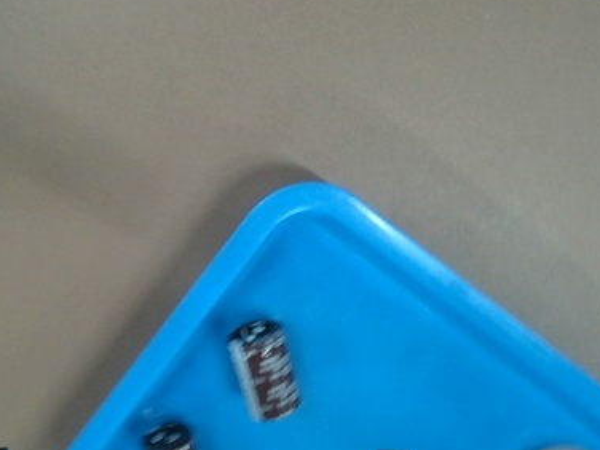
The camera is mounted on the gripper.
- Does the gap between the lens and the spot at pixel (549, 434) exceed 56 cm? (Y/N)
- N
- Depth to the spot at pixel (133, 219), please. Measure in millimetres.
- 316 mm.
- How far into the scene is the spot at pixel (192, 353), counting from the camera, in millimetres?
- The spot at pixel (192, 353) sits about 335 mm away.
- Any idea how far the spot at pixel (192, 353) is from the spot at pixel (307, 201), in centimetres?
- 11.1 cm
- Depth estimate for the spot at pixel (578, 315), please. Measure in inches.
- About 14.3 in.
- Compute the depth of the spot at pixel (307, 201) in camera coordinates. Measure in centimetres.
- Approximately 29.4 cm.
